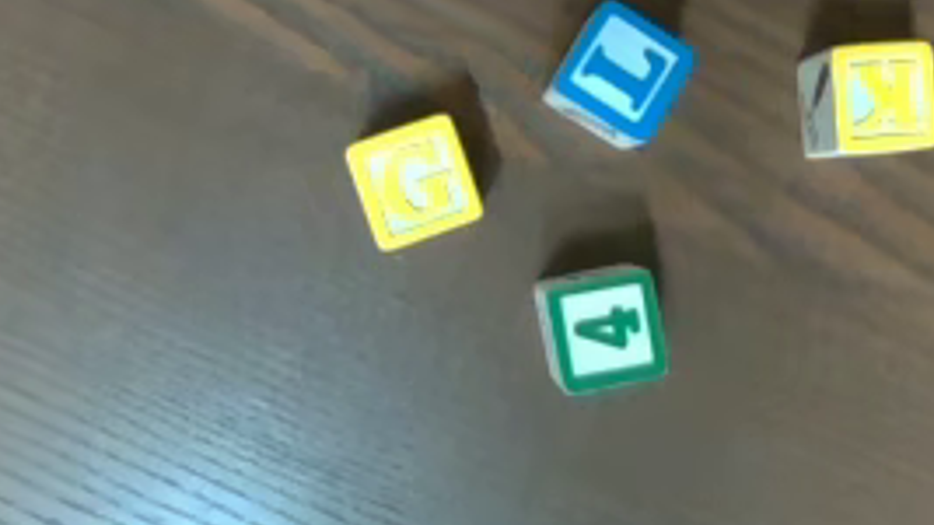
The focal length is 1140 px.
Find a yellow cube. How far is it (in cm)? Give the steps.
Position in the image: (411, 180)
Edge pixels: (361, 201), (467, 166)
Span in pixels = sqrt((467 - 361)**2 + (201 - 166)**2) = 112 px
Physical span ~ 3.0 cm
Distance from the camera = focal length * physical span / span in pixels = 1140 * 3.0 / 112 = 30.5 cm
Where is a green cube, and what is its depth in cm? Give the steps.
Position in the image: (599, 313)
Edge pixels: (543, 342), (660, 318)
Span in pixels = sqrt((660 - 543)**2 + (342 - 318)**2) = 119 px
Physical span ~ 3.3 cm
Distance from the camera = focal length * physical span / span in pixels = 1140 * 3.3 / 119 = 31.6 cm
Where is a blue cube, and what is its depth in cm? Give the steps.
Position in the image: (620, 75)
Edge pixels: (590, 131), (653, 26)
Span in pixels = sqrt((653 - 590)**2 + (131 - 26)**2) = 122 px
Physical span ~ 3.4 cm
Distance from the camera = focal length * physical span / span in pixels = 1140 * 3.4 / 122 = 31.8 cm
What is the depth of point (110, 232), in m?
0.330
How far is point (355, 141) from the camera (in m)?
0.337
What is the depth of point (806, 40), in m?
0.350
